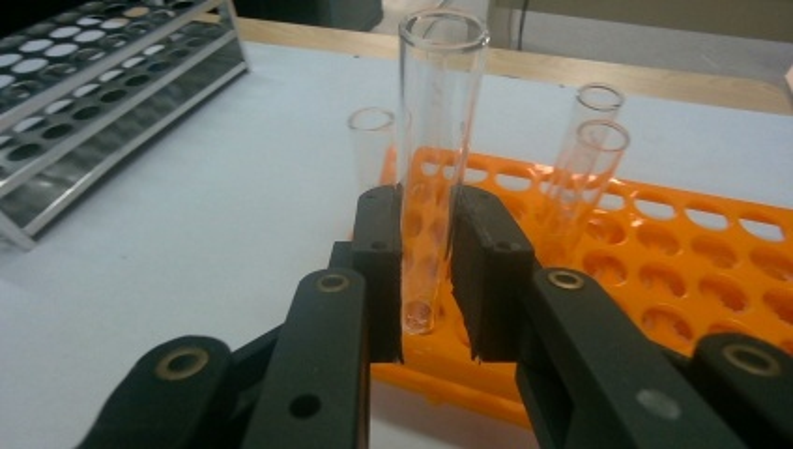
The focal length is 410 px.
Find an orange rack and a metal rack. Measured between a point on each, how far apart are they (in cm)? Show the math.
Orange rack: pixel (687, 251), depth: about 17.5 cm
Metal rack: pixel (116, 83), depth: about 30.4 cm
Gap across the image: about 35.6 cm
Depth gap = 30.4 - 17.5 = 12.9 cm
Distance = sqrt(gap across the image^2 + depth gap^2) = sqrt(35.6^2 + 12.9^2) = 37.9 cm
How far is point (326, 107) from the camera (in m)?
0.351
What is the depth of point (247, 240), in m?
0.252
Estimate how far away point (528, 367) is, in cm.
7.9
